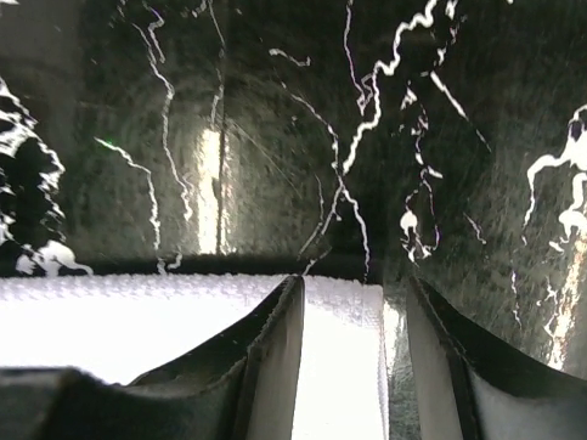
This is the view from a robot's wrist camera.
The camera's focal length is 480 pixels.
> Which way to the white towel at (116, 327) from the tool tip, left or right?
Left.
